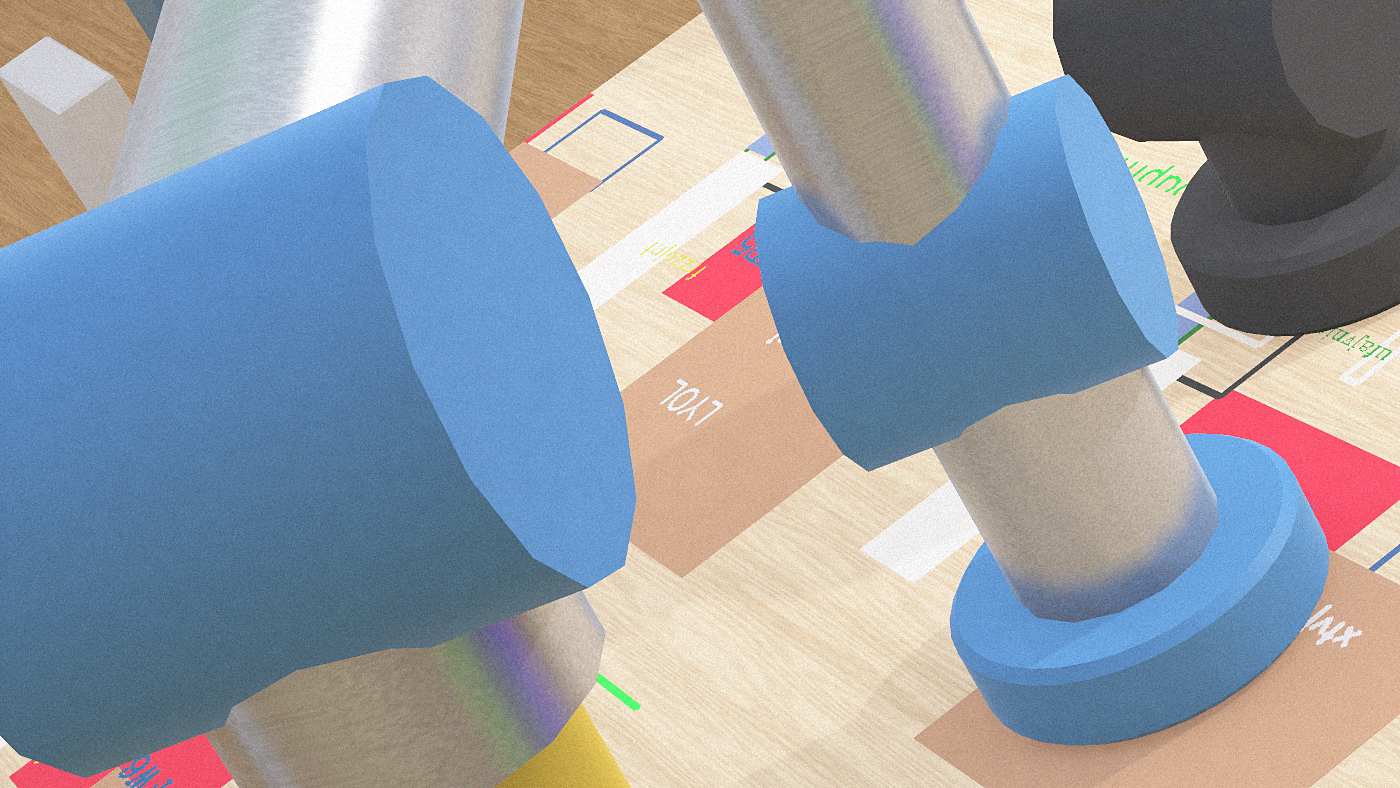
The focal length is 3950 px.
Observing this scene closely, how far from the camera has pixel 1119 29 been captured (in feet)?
4.747

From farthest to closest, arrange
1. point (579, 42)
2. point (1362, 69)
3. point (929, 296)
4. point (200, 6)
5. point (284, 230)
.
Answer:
point (579, 42)
point (1362, 69)
point (929, 296)
point (200, 6)
point (284, 230)

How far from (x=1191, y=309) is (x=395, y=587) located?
87.5cm

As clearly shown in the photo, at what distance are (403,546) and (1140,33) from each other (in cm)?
80.1

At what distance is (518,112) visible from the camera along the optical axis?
14.355ft

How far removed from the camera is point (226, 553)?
68.6cm

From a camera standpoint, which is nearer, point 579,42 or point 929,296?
point 929,296

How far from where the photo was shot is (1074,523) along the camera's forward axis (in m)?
1.301

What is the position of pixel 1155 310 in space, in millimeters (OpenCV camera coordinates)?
(148, -27, 1282)

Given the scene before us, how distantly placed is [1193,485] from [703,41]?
2.280 feet

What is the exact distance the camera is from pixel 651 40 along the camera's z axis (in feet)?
14.304

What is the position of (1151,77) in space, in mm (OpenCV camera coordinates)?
(165, -116, 1446)

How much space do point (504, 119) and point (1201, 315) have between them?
2.437ft

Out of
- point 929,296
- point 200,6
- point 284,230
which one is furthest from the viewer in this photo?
point 929,296

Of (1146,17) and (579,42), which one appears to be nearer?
(1146,17)

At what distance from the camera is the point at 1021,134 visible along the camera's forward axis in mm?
1252

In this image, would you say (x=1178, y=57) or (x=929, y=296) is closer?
(x=929, y=296)

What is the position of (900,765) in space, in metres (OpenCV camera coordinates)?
(0.070, 0.129, 1.372)

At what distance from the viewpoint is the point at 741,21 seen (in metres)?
1.236

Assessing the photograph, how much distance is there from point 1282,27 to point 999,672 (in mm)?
256

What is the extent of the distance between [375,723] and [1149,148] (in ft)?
3.213

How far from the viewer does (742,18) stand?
1234 mm

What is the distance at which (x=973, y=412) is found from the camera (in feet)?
4.192
